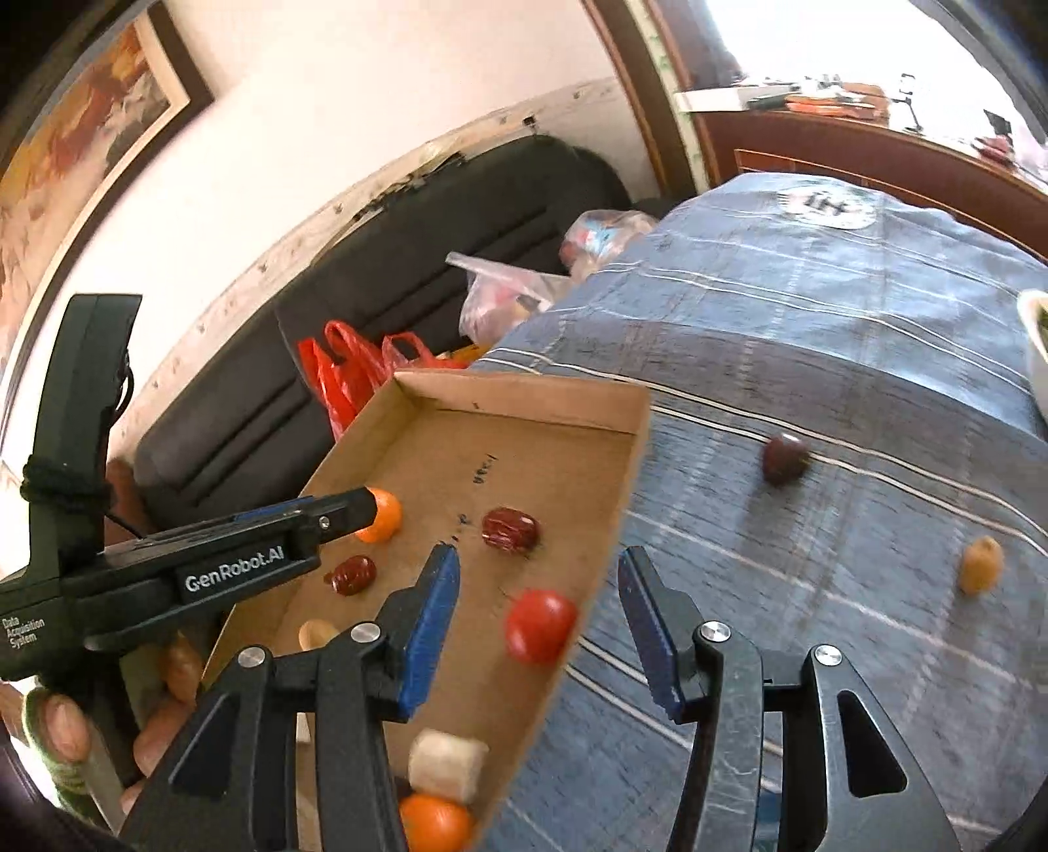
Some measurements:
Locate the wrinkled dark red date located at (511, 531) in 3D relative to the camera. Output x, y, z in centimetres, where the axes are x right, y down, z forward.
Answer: (-1.2, 4.0, 20.0)
